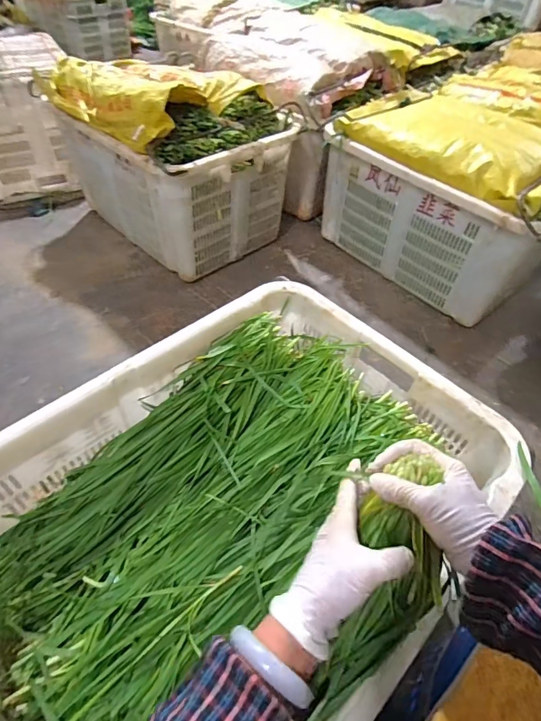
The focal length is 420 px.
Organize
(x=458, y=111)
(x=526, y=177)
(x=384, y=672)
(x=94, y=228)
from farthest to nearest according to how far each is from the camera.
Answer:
(x=94, y=228) → (x=458, y=111) → (x=526, y=177) → (x=384, y=672)

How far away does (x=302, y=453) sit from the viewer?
59.5 centimetres

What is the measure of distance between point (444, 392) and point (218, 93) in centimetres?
99.6

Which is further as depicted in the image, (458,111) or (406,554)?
(458,111)

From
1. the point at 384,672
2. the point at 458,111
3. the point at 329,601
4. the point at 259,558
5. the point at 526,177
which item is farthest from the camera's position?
the point at 458,111

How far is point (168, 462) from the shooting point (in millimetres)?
613

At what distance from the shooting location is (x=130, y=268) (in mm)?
1309

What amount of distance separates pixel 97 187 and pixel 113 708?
139.3cm

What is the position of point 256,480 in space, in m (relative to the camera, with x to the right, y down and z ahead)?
(-0.019, 0.165, 0.577)

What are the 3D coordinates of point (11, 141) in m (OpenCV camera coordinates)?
(-0.918, -0.776, 1.485)

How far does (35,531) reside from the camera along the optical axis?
21.98 inches

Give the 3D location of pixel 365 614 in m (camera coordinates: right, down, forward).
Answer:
(0.086, 0.230, 0.379)

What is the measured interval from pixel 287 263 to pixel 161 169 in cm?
54.6

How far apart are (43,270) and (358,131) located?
1029 mm

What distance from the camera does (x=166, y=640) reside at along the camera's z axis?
0.474 meters

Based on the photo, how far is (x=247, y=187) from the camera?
1.184 m

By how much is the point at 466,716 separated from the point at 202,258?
1140 mm

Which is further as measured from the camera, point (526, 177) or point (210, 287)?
point (210, 287)

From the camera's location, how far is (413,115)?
1133 millimetres

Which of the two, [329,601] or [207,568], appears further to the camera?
[207,568]

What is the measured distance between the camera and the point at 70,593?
1.739 ft

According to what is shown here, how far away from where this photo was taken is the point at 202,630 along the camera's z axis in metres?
0.474

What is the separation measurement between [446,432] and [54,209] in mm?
1565
